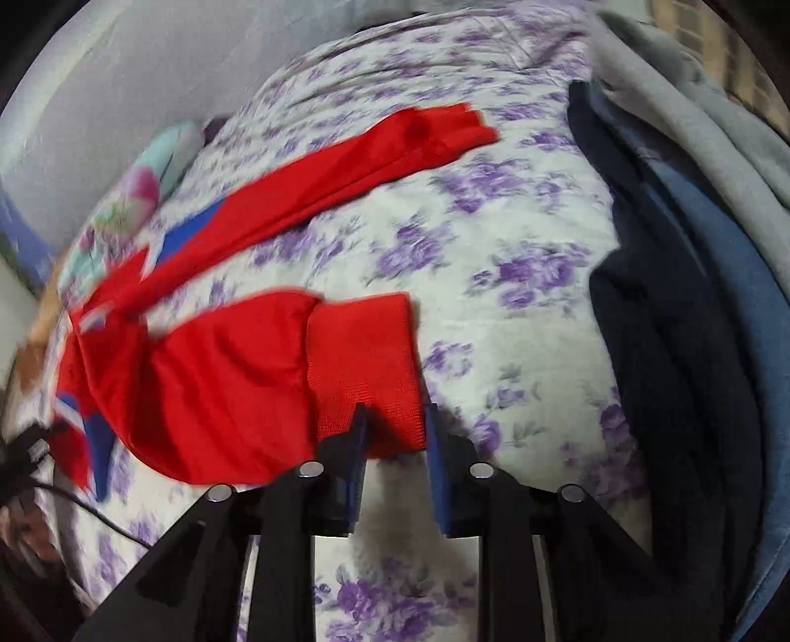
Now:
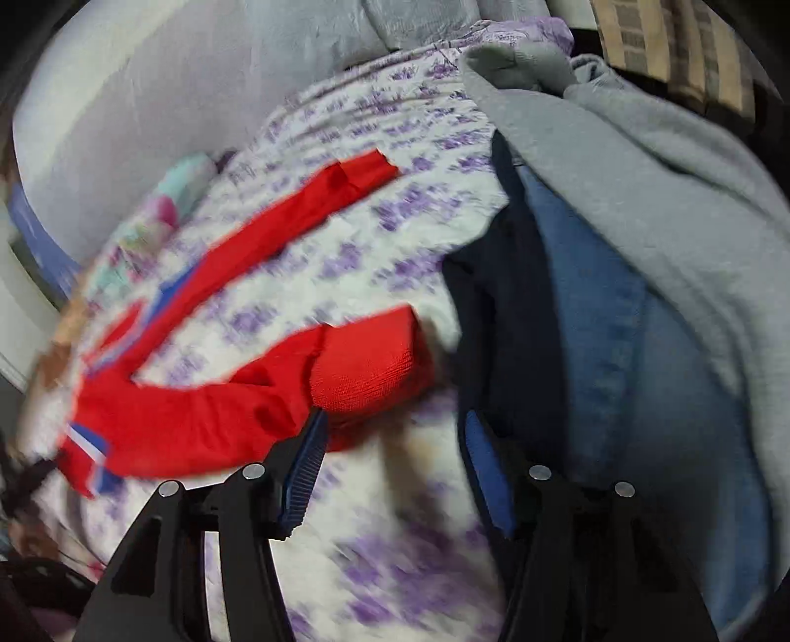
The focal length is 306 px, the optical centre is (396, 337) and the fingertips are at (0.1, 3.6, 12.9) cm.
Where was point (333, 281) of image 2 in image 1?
[400, 279]
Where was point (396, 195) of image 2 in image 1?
[462, 166]
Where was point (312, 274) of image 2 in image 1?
[358, 264]
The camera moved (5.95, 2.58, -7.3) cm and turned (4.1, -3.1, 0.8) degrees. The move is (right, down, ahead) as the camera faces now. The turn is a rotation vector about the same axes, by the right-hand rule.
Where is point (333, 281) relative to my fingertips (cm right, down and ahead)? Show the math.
Match in image 1: (400, 279)
Lens distortion: small
With the camera's turn undone = (400, 279) rotated by (-4.1, 3.1, -0.8) degrees = (416, 301)
Shift in x = 416 - 333 = 83 px
Pixels from centre = 416 - 396 = 20 px
Depth = (focal length × move right - pixels from centre × move ahead) / shift = (306 × 5.95 - 20 × (-7.3)) / 83 = (1820.7 - (-146)) / 83 = 1966.7 / 83 = 23.7 cm
Right of the camera ≈ -5.0 cm
Down from the camera ≈ -4.5 cm
Offset = (right, down, depth) - fingertips = (-5.0, -4.5, 23.7) - (0.1, 3.6, 12.9) = (-5.1, -8.1, 10.8) cm
Would the fingertips close on that exact spot? no
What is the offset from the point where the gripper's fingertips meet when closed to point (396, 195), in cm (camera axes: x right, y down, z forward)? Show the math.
Match in image 1: (462, 166)
Lens distortion: too large to triangulate
Estimated depth ≈ 28.1 cm
Right of the camera ≈ 0.0 cm
Down from the camera ≈ -14.1 cm
Offset = (right, down, depth) - fingertips = (0.0, -14.1, 28.1) - (0.1, 3.6, 12.9) = (-0.1, -17.7, 15.2) cm
Would the fingertips close on that exact spot? no
